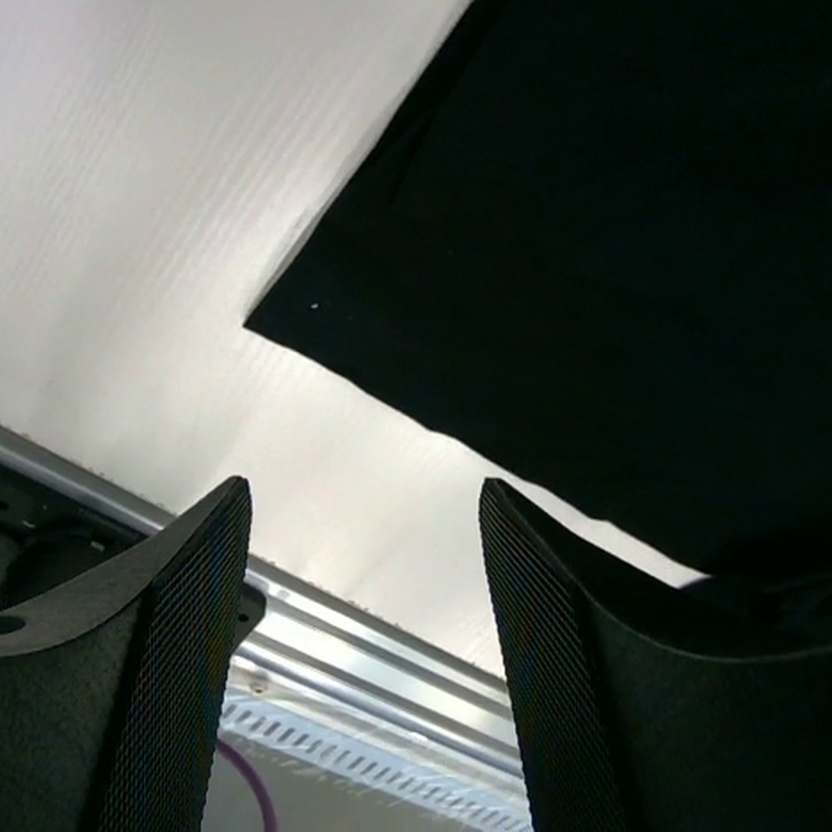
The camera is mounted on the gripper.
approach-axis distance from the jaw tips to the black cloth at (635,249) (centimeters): 15.7
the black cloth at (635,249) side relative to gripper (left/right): right
